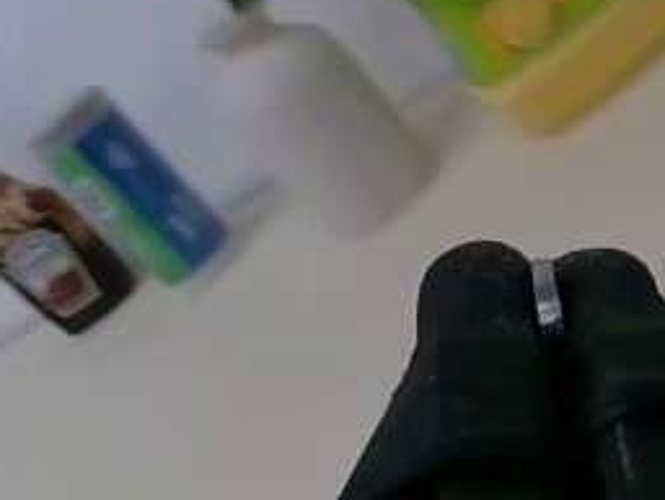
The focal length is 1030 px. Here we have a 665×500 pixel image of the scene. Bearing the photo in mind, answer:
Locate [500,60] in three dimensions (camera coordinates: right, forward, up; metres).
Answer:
(0.082, 0.492, 0.092)

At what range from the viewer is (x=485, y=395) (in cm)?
7.0

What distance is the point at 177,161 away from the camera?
79.2cm

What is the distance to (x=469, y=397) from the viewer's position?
0.070 meters

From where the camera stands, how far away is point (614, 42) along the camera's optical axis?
1.613ft

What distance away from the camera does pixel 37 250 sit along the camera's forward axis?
0.772 m

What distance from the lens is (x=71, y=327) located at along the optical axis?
798 mm

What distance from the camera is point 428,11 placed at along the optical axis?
0.488m

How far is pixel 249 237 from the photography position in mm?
721

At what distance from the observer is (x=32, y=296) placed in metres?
0.788

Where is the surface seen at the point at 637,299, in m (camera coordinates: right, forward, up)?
(0.026, 0.084, -0.004)
